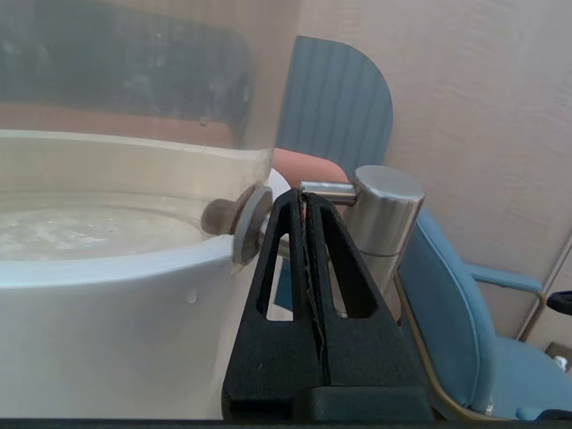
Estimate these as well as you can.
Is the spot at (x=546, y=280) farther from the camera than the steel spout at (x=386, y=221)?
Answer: Yes
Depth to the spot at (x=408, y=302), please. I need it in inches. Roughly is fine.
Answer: About 34 in
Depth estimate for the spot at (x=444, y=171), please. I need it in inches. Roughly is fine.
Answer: About 41 in
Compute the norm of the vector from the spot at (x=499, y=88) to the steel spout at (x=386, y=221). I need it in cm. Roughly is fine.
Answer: About 98 cm
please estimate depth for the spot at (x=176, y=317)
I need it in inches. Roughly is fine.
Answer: About 5 in
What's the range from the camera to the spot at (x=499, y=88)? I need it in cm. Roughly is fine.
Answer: About 95 cm
